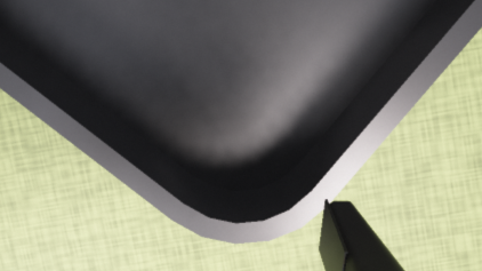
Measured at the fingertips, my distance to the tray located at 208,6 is 8.8 cm.
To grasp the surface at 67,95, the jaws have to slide left.
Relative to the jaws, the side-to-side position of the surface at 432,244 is 10.3 cm right.
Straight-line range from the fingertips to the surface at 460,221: 13.1 cm.
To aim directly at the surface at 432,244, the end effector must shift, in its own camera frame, down.
